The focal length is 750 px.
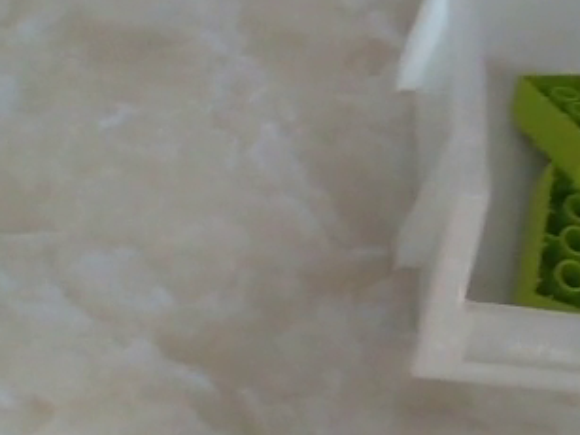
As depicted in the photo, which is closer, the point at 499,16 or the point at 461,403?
the point at 461,403

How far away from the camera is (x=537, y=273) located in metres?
0.286

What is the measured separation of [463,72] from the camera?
0.247 metres

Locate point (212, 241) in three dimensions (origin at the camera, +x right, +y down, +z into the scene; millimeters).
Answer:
(-30, 9, 290)

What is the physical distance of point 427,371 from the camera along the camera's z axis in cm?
24.4

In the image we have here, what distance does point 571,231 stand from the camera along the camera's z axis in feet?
0.946

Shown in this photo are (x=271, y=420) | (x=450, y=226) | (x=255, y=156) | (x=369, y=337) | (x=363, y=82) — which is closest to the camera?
(x=450, y=226)

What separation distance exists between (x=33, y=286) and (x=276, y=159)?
4.30 inches

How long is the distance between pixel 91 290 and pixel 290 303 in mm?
73

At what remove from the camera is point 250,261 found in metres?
0.288

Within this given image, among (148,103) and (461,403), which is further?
(148,103)

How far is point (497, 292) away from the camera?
29.3 cm

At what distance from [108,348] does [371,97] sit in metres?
0.161

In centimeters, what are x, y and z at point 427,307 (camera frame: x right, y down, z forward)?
(4.5, 2.9, 23.8)

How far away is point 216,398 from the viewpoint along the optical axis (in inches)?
10.16

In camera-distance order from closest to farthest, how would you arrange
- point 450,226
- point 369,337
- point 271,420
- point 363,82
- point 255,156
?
point 450,226 < point 271,420 < point 369,337 < point 255,156 < point 363,82

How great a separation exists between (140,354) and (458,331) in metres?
0.111

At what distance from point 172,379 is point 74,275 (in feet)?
0.177

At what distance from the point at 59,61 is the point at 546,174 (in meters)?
0.209

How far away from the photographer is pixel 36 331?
262 millimetres

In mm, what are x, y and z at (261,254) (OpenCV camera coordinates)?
(-11, 15, 290)

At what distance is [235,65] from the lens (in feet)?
1.104
